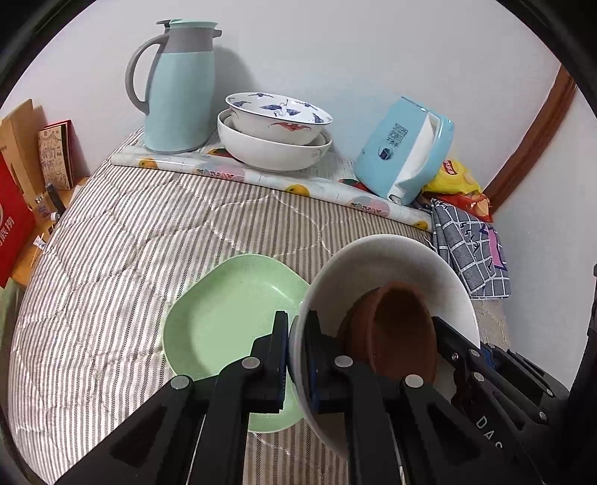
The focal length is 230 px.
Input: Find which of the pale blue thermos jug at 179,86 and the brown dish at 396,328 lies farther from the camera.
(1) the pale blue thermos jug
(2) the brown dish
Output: 1
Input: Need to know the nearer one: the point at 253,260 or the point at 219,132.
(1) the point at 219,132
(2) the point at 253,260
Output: 2
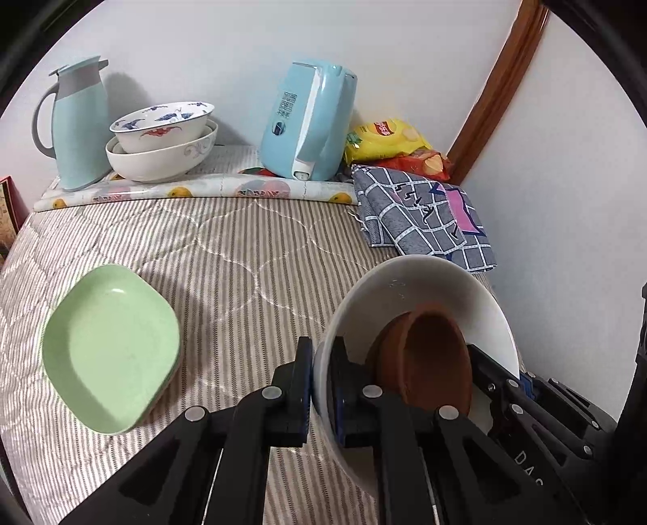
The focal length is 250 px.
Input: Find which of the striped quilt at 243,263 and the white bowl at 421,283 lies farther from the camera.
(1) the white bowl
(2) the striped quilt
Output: 2
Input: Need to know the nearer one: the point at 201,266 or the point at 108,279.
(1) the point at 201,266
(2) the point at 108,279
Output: 2
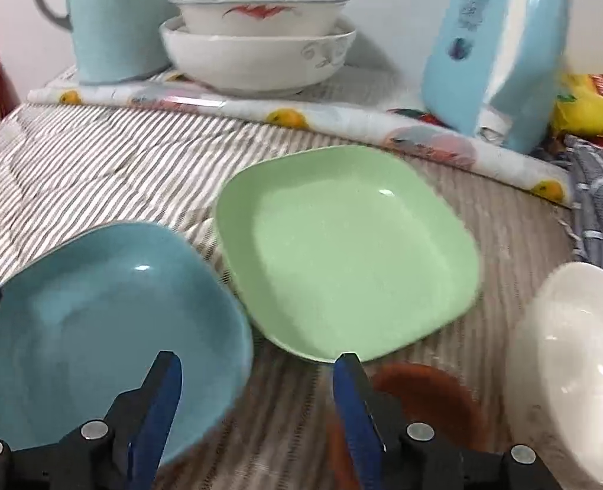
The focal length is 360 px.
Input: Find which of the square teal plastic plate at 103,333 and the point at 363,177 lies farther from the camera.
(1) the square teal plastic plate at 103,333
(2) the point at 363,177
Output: 2
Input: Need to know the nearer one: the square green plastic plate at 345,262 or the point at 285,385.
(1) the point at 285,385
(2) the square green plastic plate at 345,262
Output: 1
